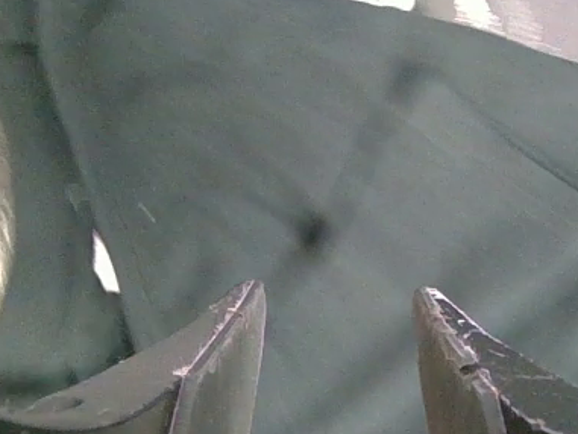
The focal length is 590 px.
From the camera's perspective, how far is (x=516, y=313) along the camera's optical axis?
28.9cm

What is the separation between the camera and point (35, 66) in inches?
7.60

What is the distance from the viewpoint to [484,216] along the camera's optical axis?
10.61 inches

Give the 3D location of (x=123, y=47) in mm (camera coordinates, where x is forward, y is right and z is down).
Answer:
(201, -54, -56)

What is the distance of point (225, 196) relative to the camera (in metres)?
0.223

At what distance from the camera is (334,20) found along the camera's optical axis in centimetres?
22.5

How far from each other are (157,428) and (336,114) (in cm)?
17.9

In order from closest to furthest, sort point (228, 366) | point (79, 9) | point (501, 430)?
point (501, 430) → point (228, 366) → point (79, 9)

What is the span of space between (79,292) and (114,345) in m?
0.024

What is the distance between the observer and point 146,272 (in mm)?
215

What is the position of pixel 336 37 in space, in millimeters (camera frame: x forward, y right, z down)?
(226, 18, -69)

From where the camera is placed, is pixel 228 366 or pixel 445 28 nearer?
pixel 228 366

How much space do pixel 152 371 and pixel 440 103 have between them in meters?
0.198

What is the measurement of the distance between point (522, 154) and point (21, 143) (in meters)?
0.209

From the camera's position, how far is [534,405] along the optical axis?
0.068 metres

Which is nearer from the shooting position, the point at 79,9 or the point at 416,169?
the point at 79,9

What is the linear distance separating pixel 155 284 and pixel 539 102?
19.0cm

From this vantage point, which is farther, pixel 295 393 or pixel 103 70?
pixel 295 393

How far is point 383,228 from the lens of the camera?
25.0 cm

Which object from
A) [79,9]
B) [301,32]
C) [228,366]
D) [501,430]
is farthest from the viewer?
[301,32]

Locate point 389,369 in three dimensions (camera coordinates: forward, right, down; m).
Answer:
(0.262, 0.045, 0.069)

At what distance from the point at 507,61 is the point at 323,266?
0.124 m

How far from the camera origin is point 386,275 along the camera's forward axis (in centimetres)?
25.4
